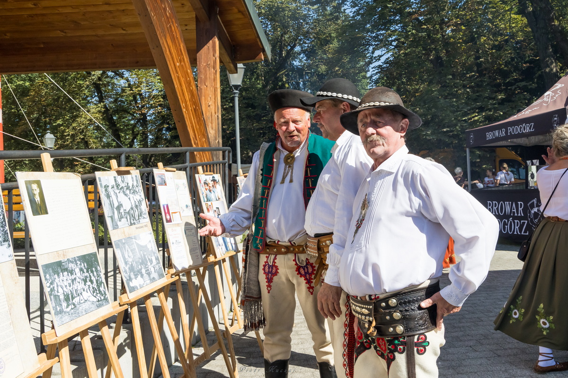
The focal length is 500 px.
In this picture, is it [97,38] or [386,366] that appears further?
[97,38]

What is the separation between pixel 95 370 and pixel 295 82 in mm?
31935

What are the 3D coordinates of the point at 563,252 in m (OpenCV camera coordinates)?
(2.16, 0.49, 3.85)

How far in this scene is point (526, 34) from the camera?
25.2m

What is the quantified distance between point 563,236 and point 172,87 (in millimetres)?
3614

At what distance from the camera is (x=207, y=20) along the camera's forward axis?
5.77m

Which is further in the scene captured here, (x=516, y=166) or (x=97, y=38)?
(x=516, y=166)

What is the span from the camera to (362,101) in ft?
7.09

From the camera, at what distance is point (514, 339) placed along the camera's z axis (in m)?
4.60

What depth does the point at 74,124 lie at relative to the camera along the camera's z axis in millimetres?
24828

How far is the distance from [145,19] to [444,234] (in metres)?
3.38

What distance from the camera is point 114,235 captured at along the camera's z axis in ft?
8.11

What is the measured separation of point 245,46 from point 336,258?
225 inches

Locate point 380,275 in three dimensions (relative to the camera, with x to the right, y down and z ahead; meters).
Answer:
(0.37, 0.34, 1.93)

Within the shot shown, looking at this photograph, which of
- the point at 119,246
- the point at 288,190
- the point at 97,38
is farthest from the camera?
the point at 97,38

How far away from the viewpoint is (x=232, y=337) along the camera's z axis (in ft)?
16.1

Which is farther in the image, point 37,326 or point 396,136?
point 37,326

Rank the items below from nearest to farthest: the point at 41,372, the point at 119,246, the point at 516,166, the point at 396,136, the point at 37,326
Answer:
the point at 41,372
the point at 396,136
the point at 119,246
the point at 37,326
the point at 516,166

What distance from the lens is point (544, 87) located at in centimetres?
2464

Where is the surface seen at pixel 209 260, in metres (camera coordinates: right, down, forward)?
(-0.58, 0.55, 3.83)

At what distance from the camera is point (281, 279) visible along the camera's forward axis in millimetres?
3232

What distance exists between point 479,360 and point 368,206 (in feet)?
8.83

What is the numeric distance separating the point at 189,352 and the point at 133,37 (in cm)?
540
